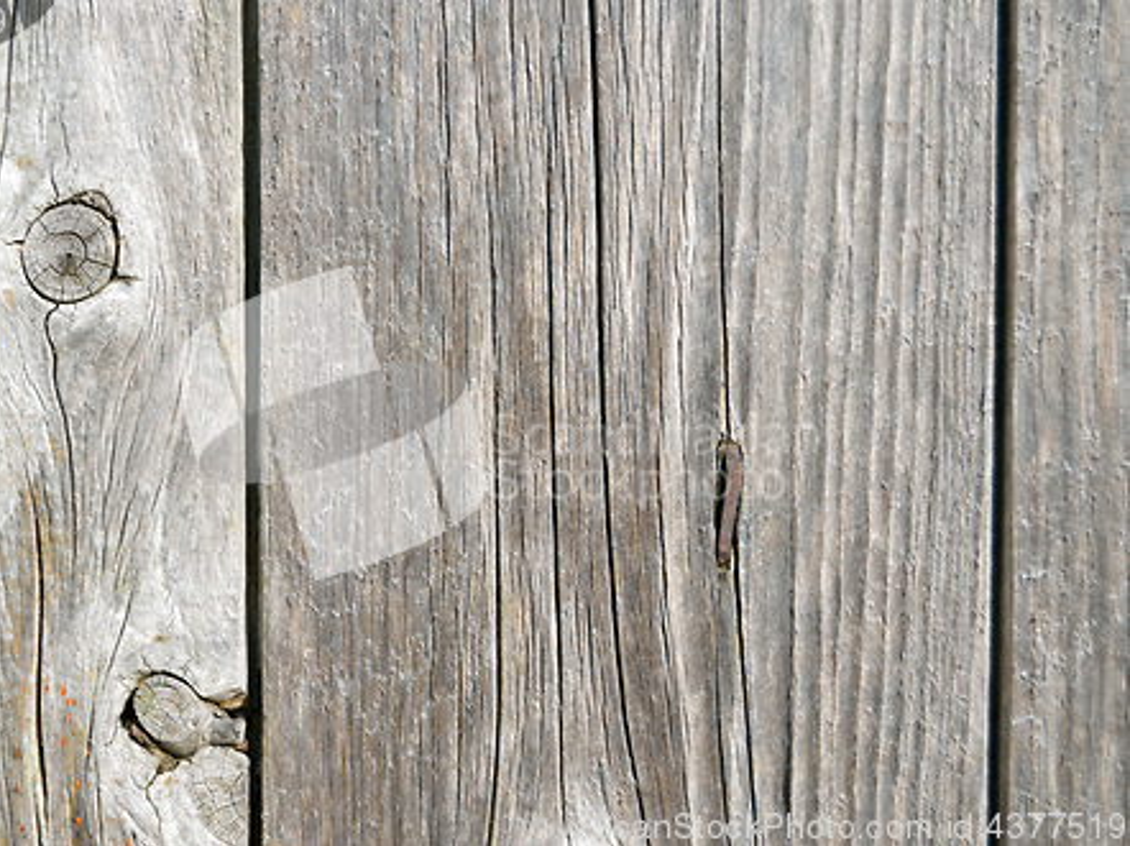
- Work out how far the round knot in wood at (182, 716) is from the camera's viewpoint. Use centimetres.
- 24.6 cm
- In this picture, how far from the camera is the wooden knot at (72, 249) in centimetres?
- 24.3 cm
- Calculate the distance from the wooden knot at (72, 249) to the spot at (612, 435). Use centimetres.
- 11.6 cm
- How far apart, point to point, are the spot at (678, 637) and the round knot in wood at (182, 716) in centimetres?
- 10.3 cm
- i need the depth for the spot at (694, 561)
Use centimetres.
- 24.0 cm
